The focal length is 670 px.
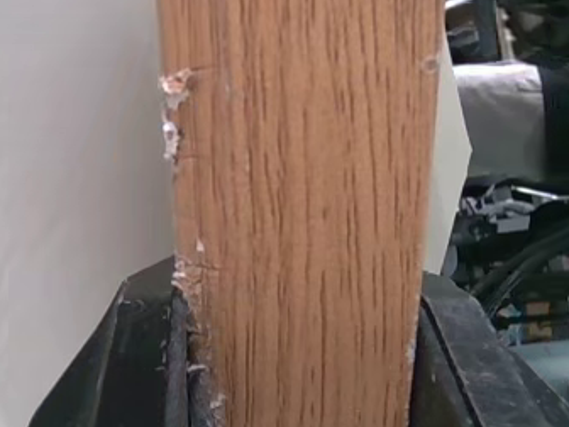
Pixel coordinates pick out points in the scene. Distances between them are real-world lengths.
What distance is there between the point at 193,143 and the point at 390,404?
0.037m

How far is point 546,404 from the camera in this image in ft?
0.221

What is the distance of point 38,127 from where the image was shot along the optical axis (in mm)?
175

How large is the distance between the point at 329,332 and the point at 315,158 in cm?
2.0

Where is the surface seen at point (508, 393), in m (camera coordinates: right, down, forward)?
(0.022, 0.018, 0.068)

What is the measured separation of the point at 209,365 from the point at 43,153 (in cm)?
11.8

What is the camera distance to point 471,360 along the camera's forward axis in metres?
0.073

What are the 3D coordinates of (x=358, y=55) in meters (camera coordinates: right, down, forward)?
(0.007, -0.016, 0.068)

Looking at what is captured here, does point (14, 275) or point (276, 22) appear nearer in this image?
point (276, 22)

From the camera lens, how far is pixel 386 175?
2.77 inches

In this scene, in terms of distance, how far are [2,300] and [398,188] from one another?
12.0cm

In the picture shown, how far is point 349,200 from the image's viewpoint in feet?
0.233

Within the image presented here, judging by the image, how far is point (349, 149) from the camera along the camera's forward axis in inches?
2.75

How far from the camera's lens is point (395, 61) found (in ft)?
0.224

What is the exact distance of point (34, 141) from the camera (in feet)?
0.569

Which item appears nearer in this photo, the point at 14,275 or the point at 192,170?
the point at 192,170

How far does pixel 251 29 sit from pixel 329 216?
0.81 inches

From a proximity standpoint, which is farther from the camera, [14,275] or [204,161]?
[14,275]

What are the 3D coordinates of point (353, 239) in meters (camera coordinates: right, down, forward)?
(0.007, 0.003, 0.072)

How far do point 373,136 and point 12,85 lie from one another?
0.130 meters

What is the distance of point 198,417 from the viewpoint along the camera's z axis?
0.080 metres
